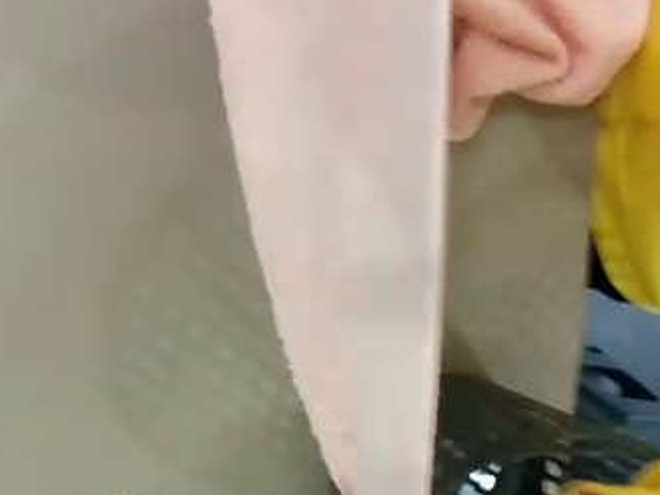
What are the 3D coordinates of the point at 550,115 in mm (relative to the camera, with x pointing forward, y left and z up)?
(602, -189, 117)

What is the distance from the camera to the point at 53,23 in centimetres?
49.0

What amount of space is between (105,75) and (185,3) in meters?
0.079

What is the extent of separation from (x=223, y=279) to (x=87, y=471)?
19.3 centimetres

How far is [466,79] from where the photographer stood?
50.2 centimetres

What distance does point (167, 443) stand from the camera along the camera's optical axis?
0.556 metres

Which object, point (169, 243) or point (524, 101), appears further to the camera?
point (524, 101)

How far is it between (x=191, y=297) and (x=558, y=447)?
291 mm

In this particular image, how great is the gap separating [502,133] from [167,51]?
0.278 meters

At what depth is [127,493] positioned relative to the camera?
55.3 cm

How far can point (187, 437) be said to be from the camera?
22.03 inches

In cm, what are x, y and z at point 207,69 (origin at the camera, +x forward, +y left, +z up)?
(52.5, 9.0, 13.4)

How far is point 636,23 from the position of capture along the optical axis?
1.724ft

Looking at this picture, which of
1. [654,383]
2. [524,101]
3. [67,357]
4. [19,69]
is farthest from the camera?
[654,383]

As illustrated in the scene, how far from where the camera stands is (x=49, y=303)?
517 mm

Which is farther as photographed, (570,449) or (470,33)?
(470,33)

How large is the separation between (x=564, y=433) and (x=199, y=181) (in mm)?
314

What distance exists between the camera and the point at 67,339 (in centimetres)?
52.4

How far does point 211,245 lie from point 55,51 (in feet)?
0.619

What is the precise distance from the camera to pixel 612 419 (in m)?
1.289

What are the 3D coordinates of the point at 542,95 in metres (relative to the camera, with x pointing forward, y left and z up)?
(0.524, -0.159, 0.117)

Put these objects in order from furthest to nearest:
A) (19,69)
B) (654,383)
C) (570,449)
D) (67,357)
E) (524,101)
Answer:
1. (654,383)
2. (524,101)
3. (67,357)
4. (19,69)
5. (570,449)

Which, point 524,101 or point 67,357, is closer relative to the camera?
point 67,357
